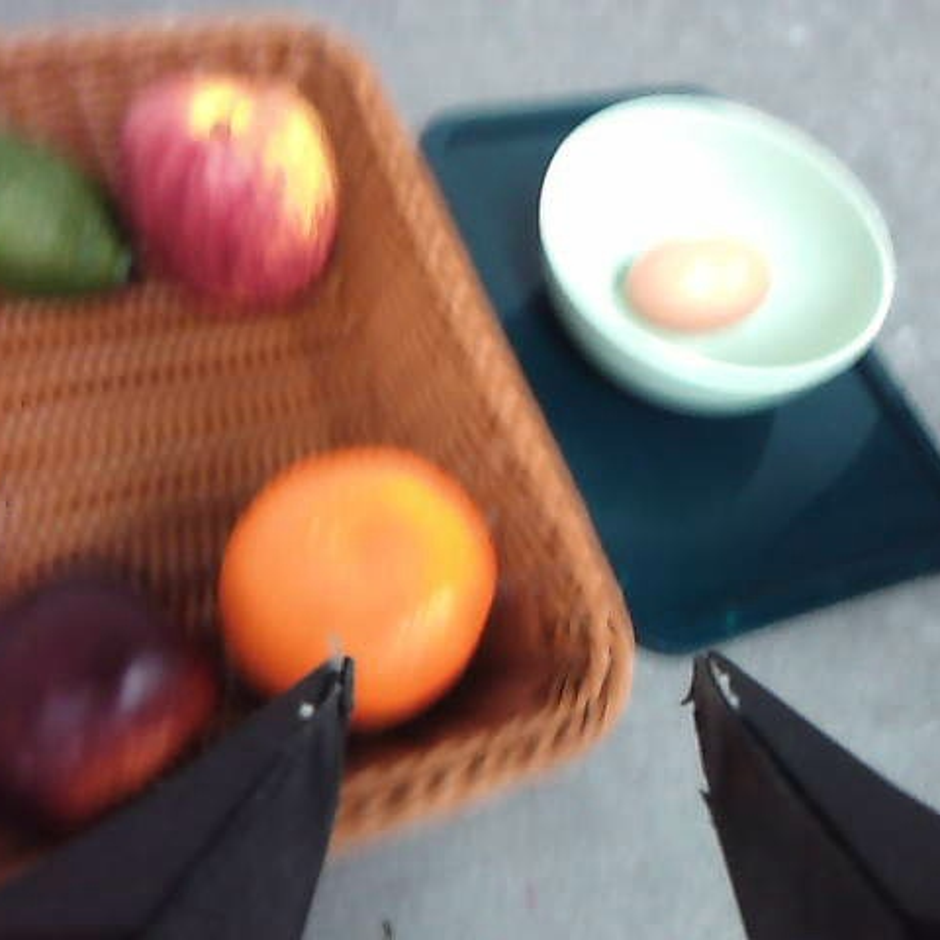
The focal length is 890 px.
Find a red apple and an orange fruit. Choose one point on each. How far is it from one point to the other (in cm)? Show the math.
Red apple: pixel (226, 175), depth ≈ 27.9 cm
Orange fruit: pixel (361, 553), depth ≈ 23.4 cm
Offset in the image plane ≈ 12.5 cm
Depth offset = 27.9 − 23.4 = 4.5 cm
Total distance = √(offset in the image plane² + depth offset²) = √(12.5² + 4.5²) = 13.3 cm
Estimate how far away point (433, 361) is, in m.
0.30
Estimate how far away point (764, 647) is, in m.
0.33
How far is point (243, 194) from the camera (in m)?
0.28
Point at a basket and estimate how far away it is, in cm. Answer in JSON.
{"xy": [61, 431], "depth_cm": 29.9}
